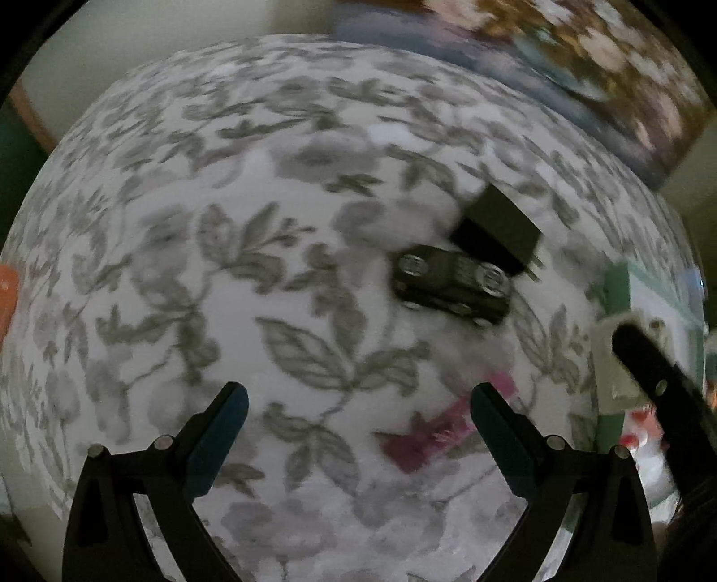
Measure the straight-line distance from the small black toy car near (434,277) to the floral bed cover near (210,231). (Unit: m) Tell me briefly.
That's roughly 0.14 meters.

How wide is the small black toy car from the gripper's point of view? (Unit: m) Tell me briefly.
About 0.03 meters, judging by the image.

For this image, determine the depth of the small black toy car. (Unit: m) Tell me briefly.
Approximately 0.13 meters.

Work out how far the floral bed cover near (210,231) is from the camera's viewpoint. (Unit: m) Tell me briefly.
Looks like 0.15 meters.

